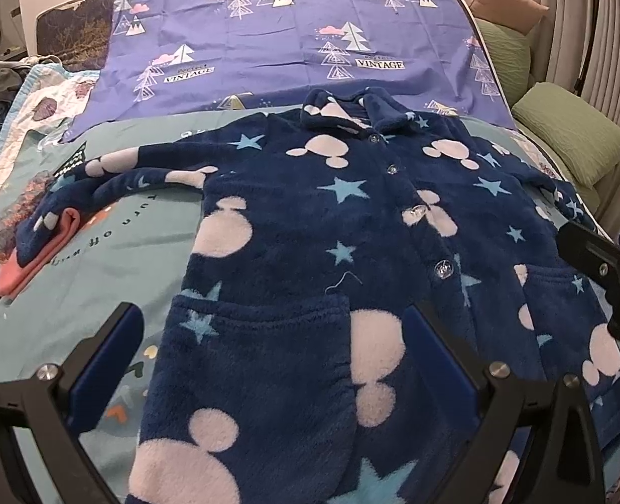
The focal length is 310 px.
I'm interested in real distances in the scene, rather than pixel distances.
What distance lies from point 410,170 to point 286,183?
0.157 meters

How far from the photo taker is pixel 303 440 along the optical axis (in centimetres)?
15.0

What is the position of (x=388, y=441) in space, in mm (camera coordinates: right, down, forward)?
(49, 112, 153)

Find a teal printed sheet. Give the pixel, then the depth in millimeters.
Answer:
[34,303], 236 millimeters

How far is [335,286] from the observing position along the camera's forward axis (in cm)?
23.2

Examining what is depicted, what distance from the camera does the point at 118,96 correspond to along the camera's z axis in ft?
2.440

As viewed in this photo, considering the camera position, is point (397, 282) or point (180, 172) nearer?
point (397, 282)

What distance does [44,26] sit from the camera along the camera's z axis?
0.656 m

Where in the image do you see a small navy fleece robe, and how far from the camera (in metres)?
(324, 254), 0.256 metres

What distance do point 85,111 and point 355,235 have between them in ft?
3.173

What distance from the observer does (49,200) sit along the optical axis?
0.977ft

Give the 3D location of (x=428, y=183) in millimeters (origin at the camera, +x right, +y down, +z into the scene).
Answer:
(142, -78, 344)

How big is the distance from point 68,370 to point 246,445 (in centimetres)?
11.6

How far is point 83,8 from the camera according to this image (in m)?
0.695

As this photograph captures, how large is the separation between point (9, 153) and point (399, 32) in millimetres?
1375

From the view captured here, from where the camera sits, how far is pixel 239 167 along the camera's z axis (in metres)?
0.350

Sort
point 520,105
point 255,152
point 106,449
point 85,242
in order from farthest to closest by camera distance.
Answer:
point 520,105 → point 255,152 → point 85,242 → point 106,449

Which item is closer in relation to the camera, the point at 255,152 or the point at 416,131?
the point at 255,152

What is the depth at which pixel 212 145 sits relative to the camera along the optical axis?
37.2 centimetres
